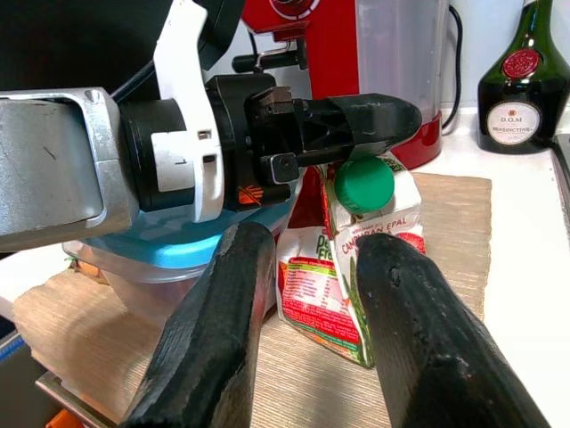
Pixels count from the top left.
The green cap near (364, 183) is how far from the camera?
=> Roughly 0.175m
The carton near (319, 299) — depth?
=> Roughly 0.199m
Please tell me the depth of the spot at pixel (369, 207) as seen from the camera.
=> Roughly 0.175m
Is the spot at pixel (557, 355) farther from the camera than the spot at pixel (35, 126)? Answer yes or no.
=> Yes
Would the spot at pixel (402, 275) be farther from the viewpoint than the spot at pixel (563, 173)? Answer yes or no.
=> No
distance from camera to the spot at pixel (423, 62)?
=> Roughly 0.430m
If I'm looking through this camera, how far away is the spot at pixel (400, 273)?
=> Roughly 0.074m
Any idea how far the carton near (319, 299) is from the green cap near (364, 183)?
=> Roughly 0.070m
